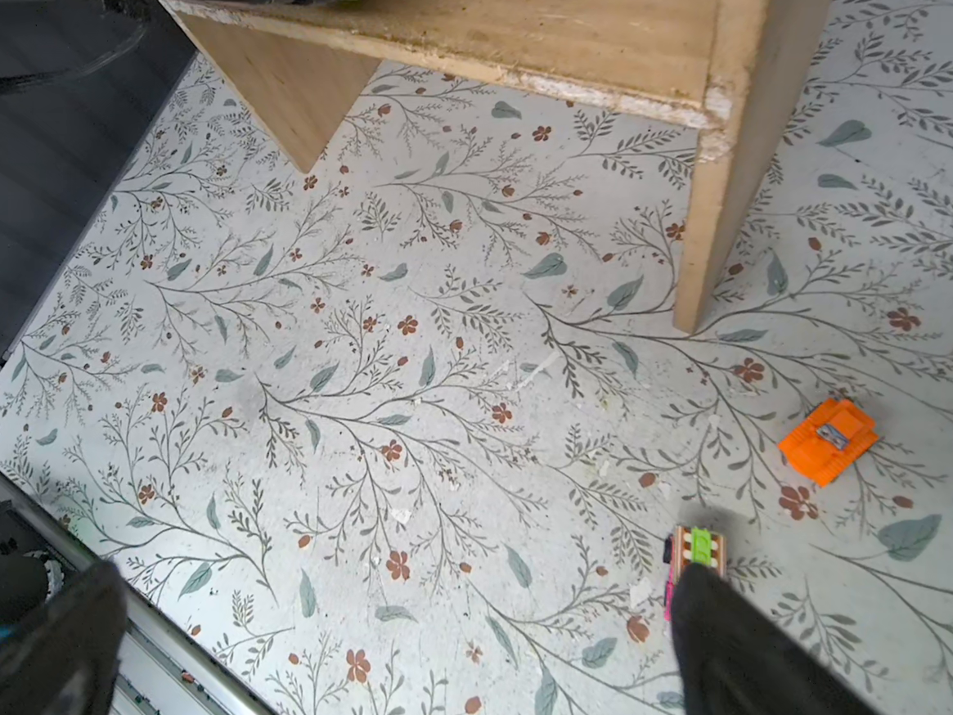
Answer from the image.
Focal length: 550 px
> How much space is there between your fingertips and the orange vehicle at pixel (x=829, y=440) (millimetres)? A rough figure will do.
322 millimetres
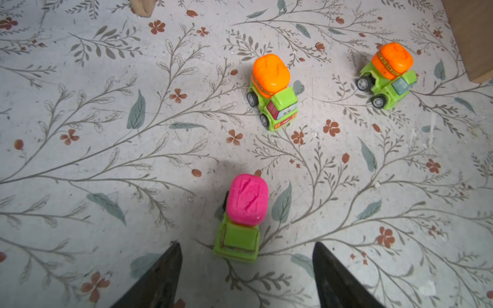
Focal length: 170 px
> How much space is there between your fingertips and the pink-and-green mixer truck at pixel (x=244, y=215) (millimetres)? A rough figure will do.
18 millimetres
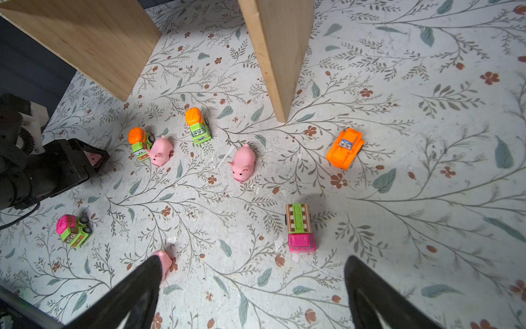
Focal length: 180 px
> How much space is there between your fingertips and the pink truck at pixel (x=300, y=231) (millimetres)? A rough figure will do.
115 millimetres
